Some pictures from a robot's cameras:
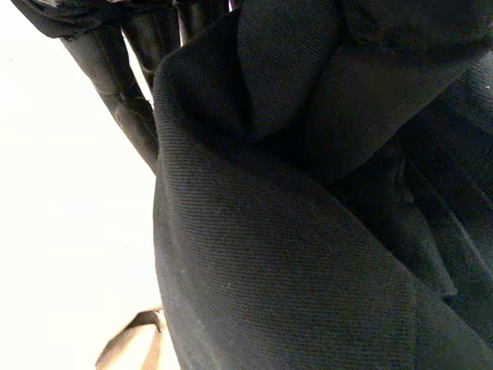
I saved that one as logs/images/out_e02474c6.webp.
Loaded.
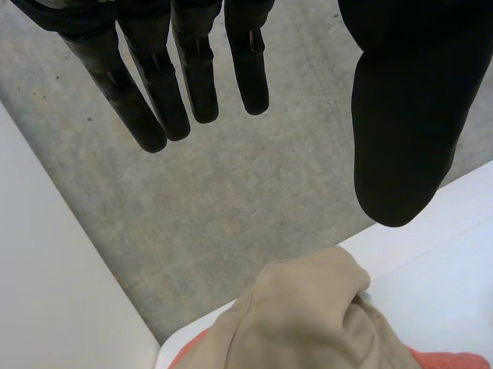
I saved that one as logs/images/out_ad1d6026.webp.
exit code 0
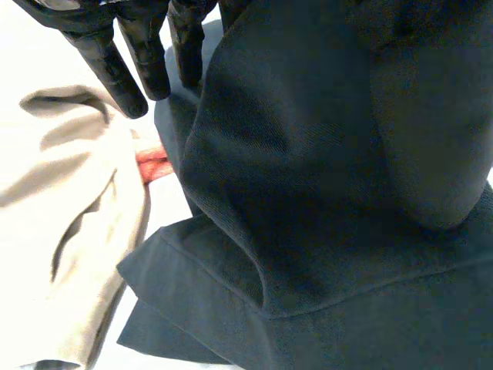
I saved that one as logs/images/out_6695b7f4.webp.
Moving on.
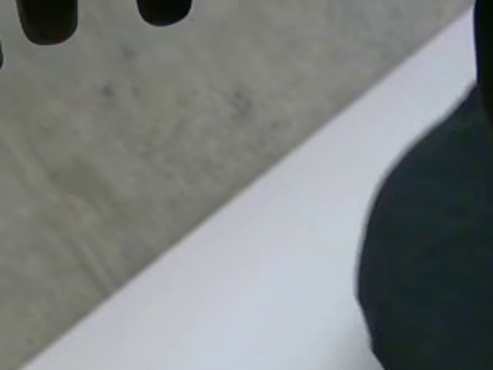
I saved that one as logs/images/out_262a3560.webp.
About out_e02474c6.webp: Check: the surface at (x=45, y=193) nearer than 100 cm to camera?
Yes
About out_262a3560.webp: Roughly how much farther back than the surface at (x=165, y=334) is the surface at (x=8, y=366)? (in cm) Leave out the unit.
10.0
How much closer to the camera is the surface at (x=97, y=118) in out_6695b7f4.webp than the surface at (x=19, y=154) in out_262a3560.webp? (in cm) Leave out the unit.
26.7
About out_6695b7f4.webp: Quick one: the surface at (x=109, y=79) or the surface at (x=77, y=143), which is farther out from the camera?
surface at (x=77, y=143)
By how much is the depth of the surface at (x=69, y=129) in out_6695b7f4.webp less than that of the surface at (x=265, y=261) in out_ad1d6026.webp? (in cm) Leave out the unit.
38.9
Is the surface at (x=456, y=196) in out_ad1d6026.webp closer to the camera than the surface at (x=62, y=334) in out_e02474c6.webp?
No
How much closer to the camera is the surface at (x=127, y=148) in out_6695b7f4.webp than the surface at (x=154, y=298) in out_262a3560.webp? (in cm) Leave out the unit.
24.8
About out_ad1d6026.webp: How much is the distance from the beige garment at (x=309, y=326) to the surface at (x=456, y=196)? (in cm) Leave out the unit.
50.5
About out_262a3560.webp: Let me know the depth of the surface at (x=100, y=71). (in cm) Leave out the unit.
63.7
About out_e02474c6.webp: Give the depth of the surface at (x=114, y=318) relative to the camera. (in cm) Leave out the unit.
30.3
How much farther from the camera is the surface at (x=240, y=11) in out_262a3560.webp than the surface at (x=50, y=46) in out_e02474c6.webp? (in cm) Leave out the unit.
18.1
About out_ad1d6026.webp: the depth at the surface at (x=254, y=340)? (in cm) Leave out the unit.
28.4
